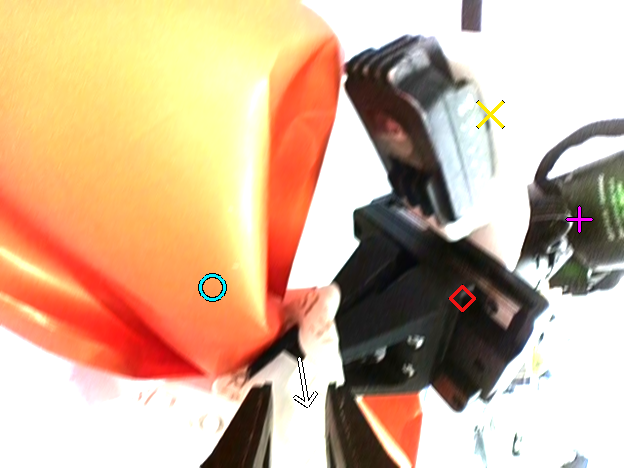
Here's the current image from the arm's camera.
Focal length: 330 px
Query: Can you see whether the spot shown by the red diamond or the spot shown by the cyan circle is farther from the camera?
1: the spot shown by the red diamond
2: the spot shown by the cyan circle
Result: 1: the spot shown by the red diamond
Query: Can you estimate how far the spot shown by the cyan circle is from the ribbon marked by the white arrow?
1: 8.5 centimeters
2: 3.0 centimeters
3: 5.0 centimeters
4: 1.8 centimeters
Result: 3: 5.0 centimeters
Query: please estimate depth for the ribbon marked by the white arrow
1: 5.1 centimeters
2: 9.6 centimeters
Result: 2: 9.6 centimeters
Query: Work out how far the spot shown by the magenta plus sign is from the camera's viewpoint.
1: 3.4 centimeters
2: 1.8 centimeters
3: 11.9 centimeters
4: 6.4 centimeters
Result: 3: 11.9 centimeters
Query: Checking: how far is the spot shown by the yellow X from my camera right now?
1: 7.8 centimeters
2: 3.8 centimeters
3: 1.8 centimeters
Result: 1: 7.8 centimeters
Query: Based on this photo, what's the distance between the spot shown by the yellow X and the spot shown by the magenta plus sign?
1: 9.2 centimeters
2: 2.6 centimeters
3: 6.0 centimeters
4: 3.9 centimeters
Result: 1: 9.2 centimeters
